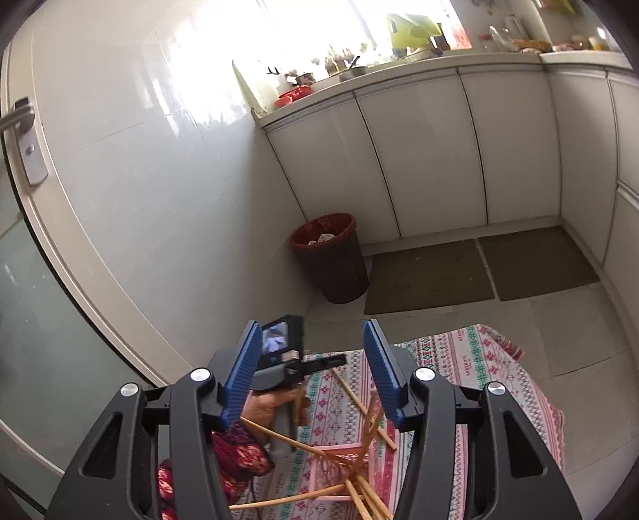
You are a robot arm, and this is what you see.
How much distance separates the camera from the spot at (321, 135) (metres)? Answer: Approximately 0.888 m
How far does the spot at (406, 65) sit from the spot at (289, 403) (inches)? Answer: Approximately 38.5 in
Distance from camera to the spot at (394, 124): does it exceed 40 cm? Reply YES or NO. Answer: YES
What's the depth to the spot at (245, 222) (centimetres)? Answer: Approximately 78.3 cm
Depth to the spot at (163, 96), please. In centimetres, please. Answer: Approximately 49.7 cm
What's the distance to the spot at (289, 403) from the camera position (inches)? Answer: Approximately 11.3 in
